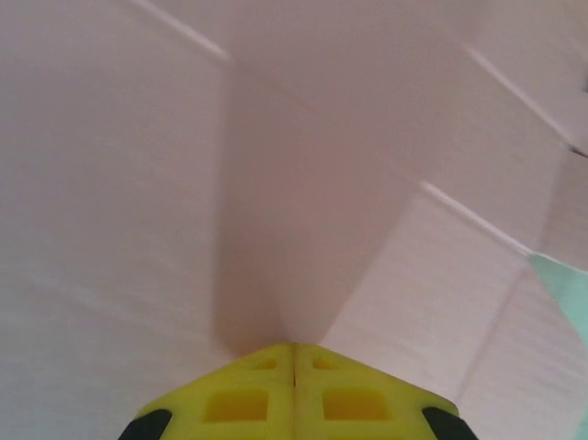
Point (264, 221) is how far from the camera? 9.4 centimeters
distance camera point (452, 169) 11.3 centimeters
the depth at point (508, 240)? 12.4 centimeters
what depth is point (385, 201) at 10.5 centimeters
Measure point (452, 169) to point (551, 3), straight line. 6.1 centimeters
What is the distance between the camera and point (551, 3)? 11.9 centimeters
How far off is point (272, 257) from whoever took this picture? 9.5 centimeters
